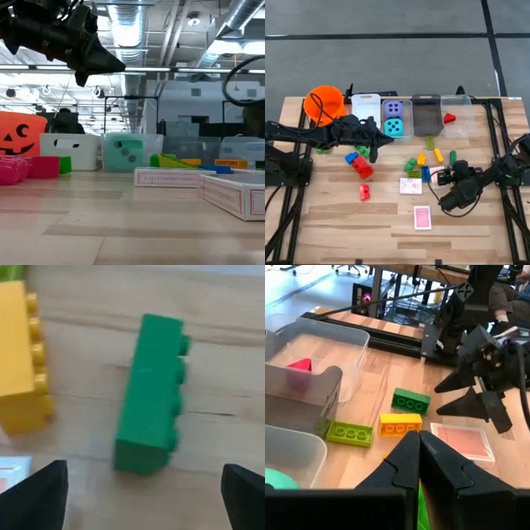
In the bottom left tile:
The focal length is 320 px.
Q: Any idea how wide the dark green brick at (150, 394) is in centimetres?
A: 2.5
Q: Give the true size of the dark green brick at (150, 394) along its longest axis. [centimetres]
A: 7.1
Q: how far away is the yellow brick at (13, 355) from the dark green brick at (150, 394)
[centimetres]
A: 5.8
